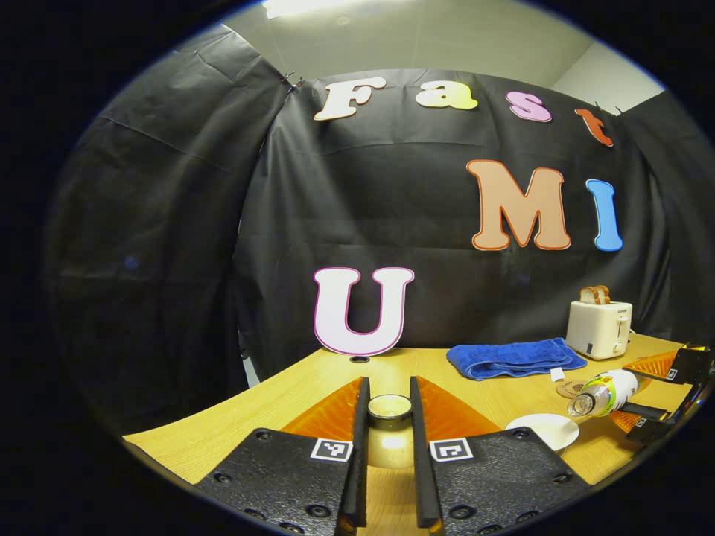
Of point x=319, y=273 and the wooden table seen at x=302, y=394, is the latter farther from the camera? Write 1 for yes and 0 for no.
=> 0
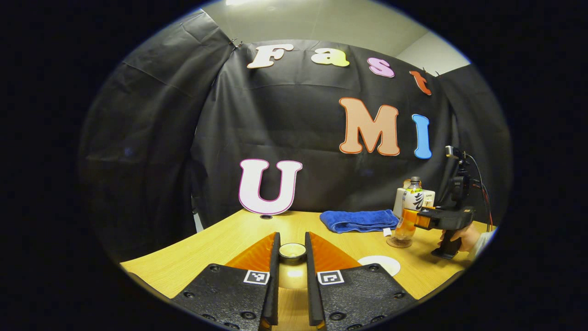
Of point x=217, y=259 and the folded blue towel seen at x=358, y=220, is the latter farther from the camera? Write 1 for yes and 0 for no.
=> 1
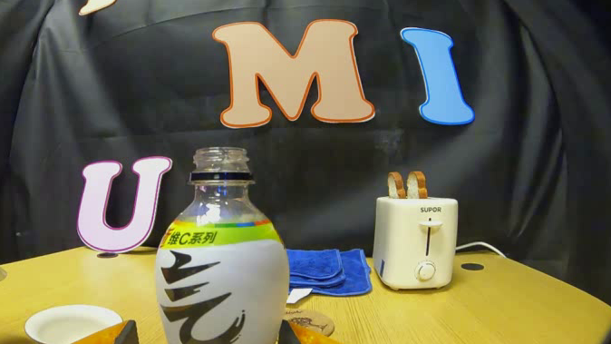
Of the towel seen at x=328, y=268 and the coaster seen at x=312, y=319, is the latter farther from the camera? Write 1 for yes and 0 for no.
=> 0
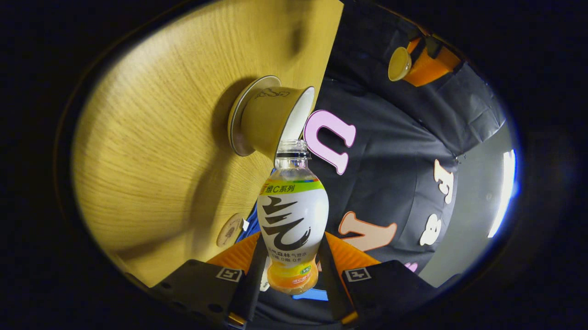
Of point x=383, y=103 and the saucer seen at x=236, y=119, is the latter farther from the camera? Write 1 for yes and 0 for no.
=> 0
